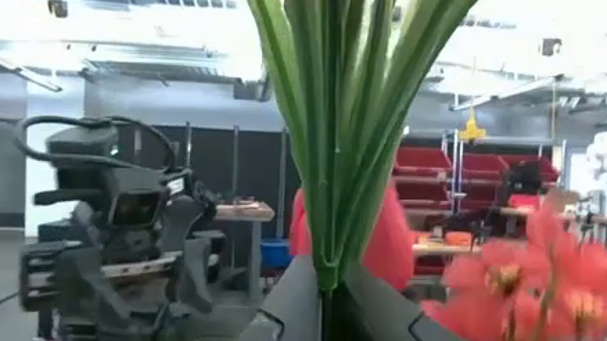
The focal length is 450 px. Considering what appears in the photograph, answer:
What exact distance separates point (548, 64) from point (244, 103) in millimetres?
3236

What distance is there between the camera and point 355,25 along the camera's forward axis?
8.5 centimetres

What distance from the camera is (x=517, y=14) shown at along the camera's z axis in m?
4.52

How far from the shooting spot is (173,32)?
4495 mm

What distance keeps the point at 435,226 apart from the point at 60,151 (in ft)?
10.55

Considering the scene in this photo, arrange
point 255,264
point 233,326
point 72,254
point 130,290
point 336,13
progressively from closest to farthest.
point 336,13, point 72,254, point 130,290, point 255,264, point 233,326

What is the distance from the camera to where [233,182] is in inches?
186.73

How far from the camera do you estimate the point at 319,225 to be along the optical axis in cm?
9.3

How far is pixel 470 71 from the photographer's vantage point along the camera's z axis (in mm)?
4780

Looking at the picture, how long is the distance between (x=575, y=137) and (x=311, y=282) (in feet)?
17.93

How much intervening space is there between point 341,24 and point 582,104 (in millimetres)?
5579

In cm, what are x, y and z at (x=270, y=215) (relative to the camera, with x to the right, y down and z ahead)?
(-19.7, 27.0, 263.1)

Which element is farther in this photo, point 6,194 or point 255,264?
point 6,194

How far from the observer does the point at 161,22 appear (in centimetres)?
429.1

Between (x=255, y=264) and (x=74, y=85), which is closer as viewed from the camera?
(x=255, y=264)

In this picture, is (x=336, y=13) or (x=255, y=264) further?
(x=255, y=264)

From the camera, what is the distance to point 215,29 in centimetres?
439.5

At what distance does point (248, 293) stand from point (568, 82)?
4.06m

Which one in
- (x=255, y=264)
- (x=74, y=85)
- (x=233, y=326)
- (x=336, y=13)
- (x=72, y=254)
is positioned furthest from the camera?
(x=74, y=85)

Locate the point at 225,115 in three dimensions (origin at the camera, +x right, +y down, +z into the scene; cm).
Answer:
(-87.2, -59.9, 492.6)

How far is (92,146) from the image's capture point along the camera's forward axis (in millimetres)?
419

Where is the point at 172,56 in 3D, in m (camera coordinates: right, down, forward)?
(-1.406, -1.217, 4.765)

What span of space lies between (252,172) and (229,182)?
27.3 centimetres
